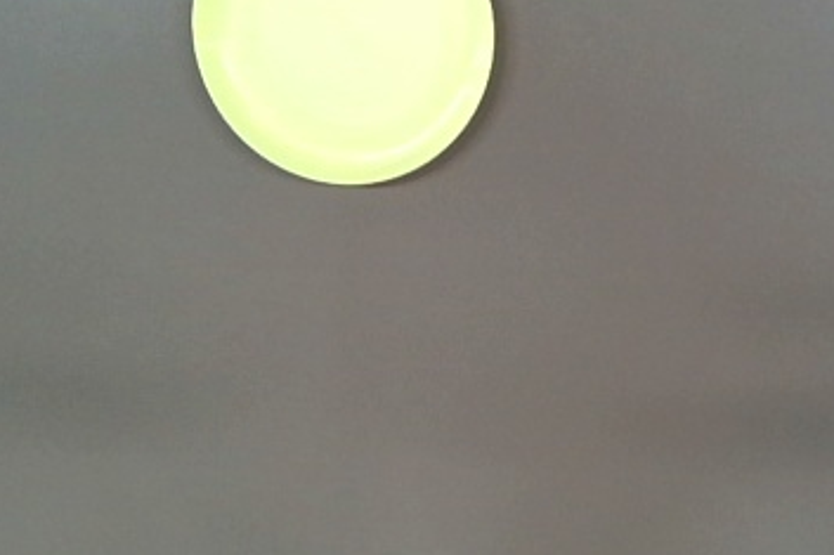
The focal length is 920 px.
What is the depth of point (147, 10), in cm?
57.3
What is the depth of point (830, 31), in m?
0.571
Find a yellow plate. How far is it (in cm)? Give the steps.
Pixel: (343, 12)
Edge pixels: (192, 28), (492, 28)
Apparent size = 492 - 192 = 300 px
Physical size ≈ 18.6 cm
Depth = focal length * physical size / apparent size = 920 * 18.6 / 300 = 57.0 cm
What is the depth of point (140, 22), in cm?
57.5
